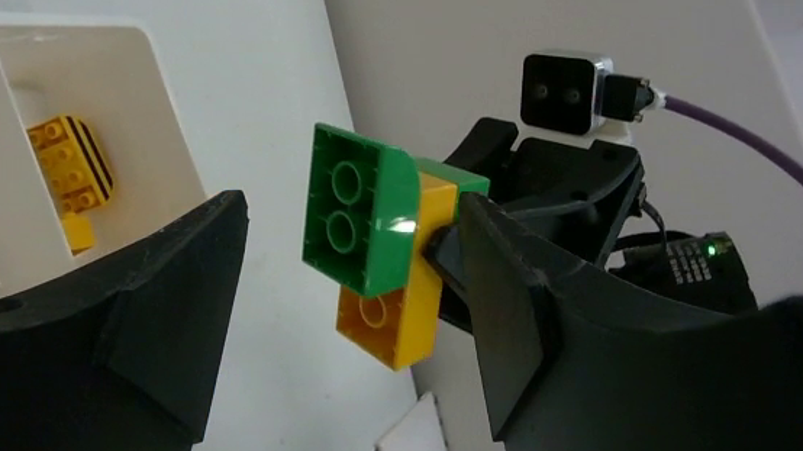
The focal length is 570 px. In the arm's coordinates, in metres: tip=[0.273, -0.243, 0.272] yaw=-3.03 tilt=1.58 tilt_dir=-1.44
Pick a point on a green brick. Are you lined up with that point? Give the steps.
Green brick: at (364, 190)
Spot straight below the gripper: left of the image
Offset right in the image ≈ 0.014 m
Offset up in the image ≈ 0.015 m
Image right, in the arm's axes = (cos(yaw), sin(yaw)) = (cos(-3.03), sin(-3.03)) = (-0.994, -0.111)
Image up, in the arm's axes = (-sin(yaw), cos(yaw)) = (0.111, -0.994)
Move = offset right × image right + offset up × image up = 0.014 × (-0.994, -0.111) + 0.015 × (0.111, -0.994) = (-0.012, -0.016) m
Target = tip + move = (0.273, -0.243) + (-0.012, -0.016) = (0.261, -0.259) m
Distance to move = √((-0.012)² + (-0.016)²) = 0.02000 m
Lined up (within 0.02 m)? 0.02000 ≥ 0.02, so no
